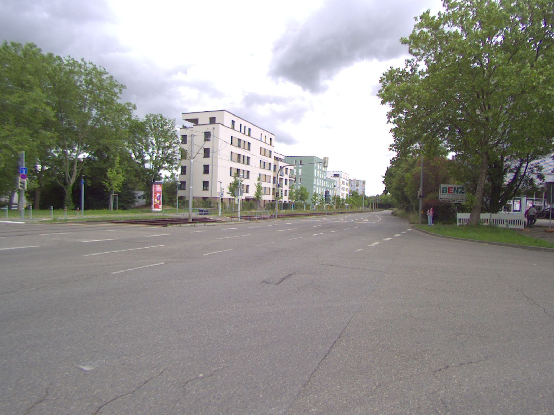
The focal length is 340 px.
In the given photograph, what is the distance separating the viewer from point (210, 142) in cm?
6119

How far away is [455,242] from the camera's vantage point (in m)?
14.6

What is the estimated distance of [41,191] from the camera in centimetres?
5822

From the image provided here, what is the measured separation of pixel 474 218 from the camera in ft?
76.9

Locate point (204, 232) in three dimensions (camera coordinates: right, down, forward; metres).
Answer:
(-3.45, 1.15, 16.02)

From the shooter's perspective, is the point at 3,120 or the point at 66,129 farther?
the point at 66,129

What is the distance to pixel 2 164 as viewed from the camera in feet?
105

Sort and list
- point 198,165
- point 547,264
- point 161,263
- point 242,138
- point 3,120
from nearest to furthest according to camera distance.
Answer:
point 161,263 < point 547,264 < point 3,120 < point 198,165 < point 242,138

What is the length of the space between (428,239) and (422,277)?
9.22m

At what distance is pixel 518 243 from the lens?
48.7 feet

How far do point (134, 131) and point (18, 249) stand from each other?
4852 centimetres

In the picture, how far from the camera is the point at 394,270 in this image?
7807 mm

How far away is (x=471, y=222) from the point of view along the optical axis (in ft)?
76.3

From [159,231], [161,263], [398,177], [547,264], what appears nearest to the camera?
[161,263]

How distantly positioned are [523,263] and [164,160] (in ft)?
178

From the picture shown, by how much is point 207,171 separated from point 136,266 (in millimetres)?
55414

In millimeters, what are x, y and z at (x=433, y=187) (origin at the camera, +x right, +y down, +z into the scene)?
(16497, -1977, 36665)

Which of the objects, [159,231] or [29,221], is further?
[29,221]

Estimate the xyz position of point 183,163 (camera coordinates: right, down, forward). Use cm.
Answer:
(-1825, -828, 6557)

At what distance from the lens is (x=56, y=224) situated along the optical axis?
60.8 feet

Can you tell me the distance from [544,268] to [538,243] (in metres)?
6.55

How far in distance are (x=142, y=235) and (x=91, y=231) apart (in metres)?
3.04

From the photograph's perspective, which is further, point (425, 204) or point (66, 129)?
point (66, 129)
